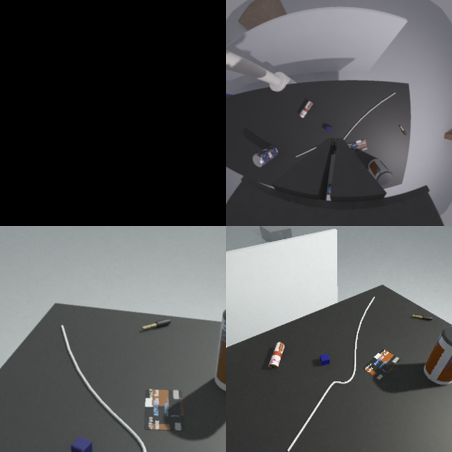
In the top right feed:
### Please tell me the depth of the can at <380, 172> as seen from the camera.
Estimated at 31.1 centimetres.

### Between the plug at <403, 131> and the card at <358, 146>, how far is it?
Roughly 22.1 centimetres.

### The point at <347, 119> is how far from the battery at <306, 108>?
Somewhere around 16.8 centimetres.

